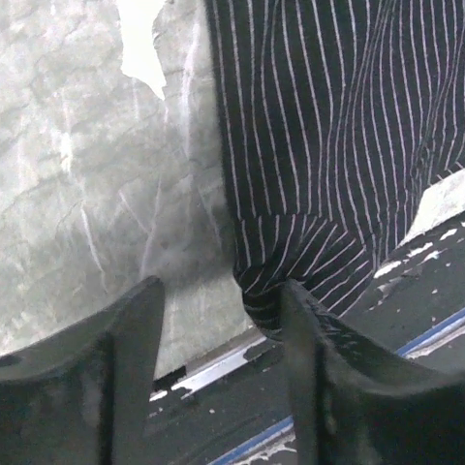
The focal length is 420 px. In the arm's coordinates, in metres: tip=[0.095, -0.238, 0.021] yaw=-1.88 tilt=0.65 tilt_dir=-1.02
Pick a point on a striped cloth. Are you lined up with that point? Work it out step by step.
Striped cloth: at (374, 89)
Where the gripper would land if lowered straight down: (208, 270)
Error right in the image ≈ 0.059 m
Error up in the image ≈ 0.064 m
Image right, in the arm's axes = (cos(yaw), sin(yaw)) = (cos(-1.88), sin(-1.88)) = (-0.304, -0.953)
Image up, in the arm's axes = (-sin(yaw), cos(yaw)) = (0.953, -0.304)
Move = error right * image right + error up * image up = 0.059 * (-0.304, -0.953) + 0.064 * (0.953, -0.304) = (0.043, -0.076) m
Target = tip + move = (0.095, -0.238) + (0.043, -0.076) = (0.138, -0.314) m
Distance to move = sqrt(0.043^2 + (-0.076)^2) = 0.087 m
Lined up (within 0.02 m)? 0.087 >= 0.02, so no
